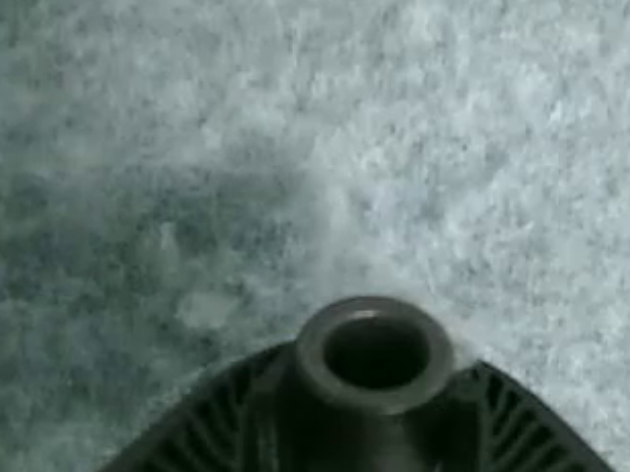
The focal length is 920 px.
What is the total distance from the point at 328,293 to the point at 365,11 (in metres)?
0.055

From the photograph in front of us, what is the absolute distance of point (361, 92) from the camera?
17.5cm

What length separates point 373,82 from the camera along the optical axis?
0.175 metres

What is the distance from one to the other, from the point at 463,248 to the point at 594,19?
0.050 metres

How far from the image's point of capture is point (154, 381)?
6.87 inches

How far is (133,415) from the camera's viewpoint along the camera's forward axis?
0.174 meters

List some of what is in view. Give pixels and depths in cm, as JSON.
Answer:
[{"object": "dark sleeve", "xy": [365, 464], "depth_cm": 11.1}]

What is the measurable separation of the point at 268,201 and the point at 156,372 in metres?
0.037

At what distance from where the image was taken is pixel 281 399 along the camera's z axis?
115 millimetres

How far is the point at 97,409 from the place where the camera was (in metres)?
0.176

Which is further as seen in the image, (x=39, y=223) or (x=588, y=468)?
(x=39, y=223)

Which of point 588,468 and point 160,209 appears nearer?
point 588,468

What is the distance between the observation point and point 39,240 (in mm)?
182

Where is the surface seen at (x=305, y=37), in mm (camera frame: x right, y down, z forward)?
(-2, -38, 178)

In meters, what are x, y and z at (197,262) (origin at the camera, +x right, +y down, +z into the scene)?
(-0.022, 0.005, 0.176)

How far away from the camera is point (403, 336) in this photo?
119 millimetres

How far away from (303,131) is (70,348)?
5.9 cm
